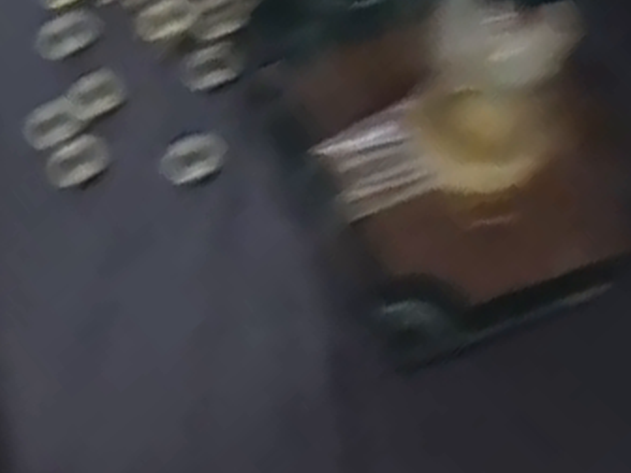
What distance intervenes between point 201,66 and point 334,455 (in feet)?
0.59

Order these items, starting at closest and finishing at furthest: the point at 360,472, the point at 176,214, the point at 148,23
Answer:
the point at 360,472
the point at 176,214
the point at 148,23

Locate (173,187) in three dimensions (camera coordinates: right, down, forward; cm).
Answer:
(-5.7, -2.0, 43.0)

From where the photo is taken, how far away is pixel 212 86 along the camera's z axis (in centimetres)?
45.8

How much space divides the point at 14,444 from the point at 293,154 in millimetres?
157

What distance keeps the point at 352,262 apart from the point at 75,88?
14.2 cm

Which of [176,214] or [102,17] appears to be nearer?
[176,214]

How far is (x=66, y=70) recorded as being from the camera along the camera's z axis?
45.9 cm

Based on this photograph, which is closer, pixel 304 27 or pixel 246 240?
pixel 246 240

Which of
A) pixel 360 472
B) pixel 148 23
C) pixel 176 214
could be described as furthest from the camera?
pixel 148 23

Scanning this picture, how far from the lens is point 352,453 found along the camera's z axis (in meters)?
0.38

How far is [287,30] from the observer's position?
461 millimetres

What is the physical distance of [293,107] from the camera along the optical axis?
1.442ft

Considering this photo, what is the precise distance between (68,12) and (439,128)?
0.18 m

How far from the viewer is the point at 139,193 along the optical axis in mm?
428

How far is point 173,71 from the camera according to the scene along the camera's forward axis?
1.510 ft

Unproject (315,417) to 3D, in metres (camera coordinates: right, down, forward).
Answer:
(0.000, 0.065, 0.384)

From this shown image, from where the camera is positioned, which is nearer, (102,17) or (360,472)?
(360,472)

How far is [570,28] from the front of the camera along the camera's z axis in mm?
359

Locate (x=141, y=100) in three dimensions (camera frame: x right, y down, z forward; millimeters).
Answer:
(-73, -58, 453)

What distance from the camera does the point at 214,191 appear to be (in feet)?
1.41

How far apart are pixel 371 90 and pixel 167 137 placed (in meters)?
0.08

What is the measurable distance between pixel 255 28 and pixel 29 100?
0.10m
